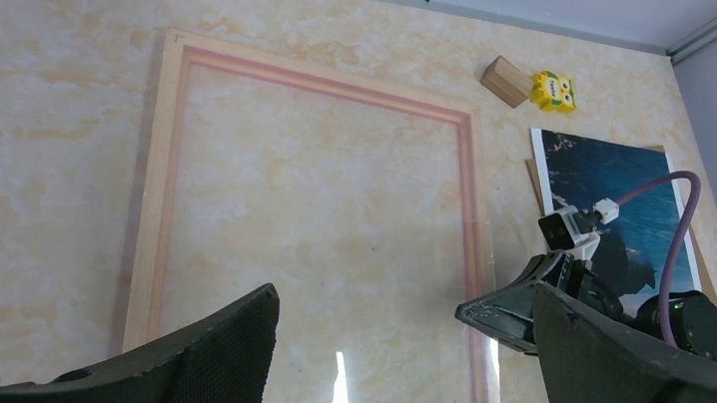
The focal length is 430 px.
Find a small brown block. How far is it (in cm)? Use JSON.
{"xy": [505, 80], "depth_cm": 54.5}
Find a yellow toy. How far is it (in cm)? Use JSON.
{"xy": [552, 94], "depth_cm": 58.9}
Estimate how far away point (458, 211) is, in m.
0.49
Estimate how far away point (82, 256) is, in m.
0.33
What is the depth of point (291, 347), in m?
0.38
